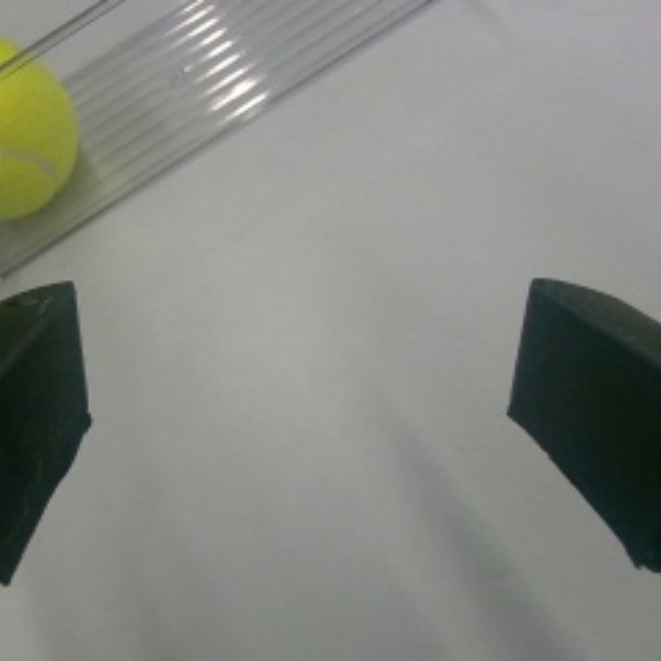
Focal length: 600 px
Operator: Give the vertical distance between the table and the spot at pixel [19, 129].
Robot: 4.7 centimeters.
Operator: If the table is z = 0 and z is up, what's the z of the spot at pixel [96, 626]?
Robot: 0.0 centimeters.
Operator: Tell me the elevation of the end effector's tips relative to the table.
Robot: 7.4 centimeters.
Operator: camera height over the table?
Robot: 17.6 centimeters.
